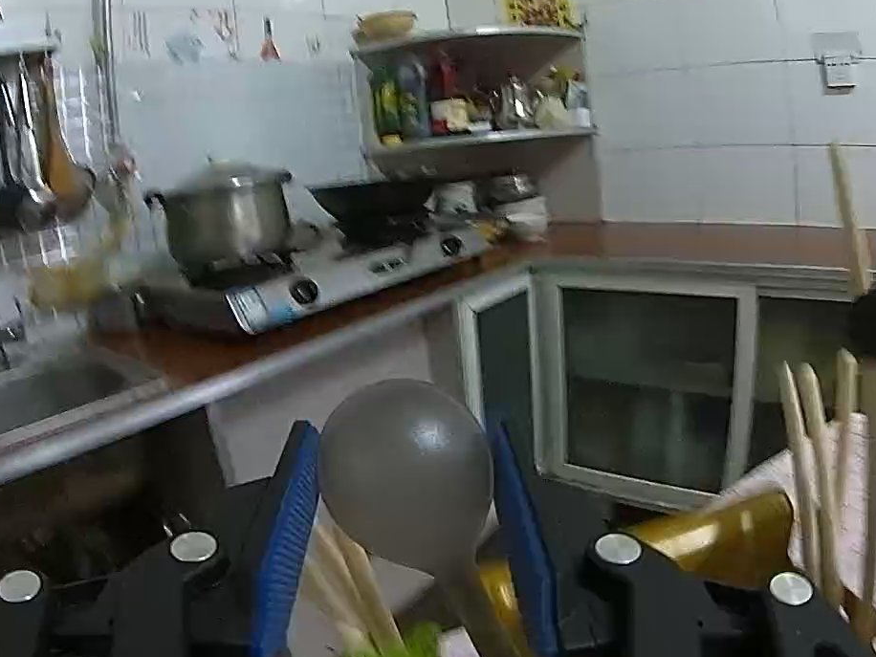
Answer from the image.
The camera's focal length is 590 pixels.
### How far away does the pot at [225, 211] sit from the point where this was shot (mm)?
1025 millimeters

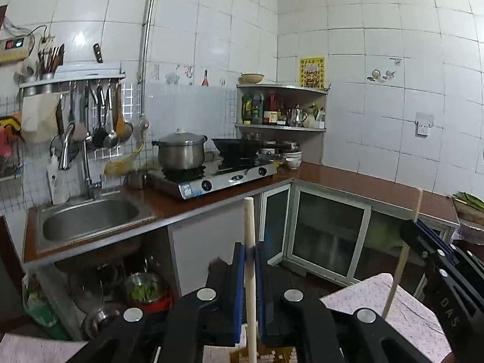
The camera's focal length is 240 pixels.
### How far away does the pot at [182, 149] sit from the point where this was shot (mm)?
1091 millimeters

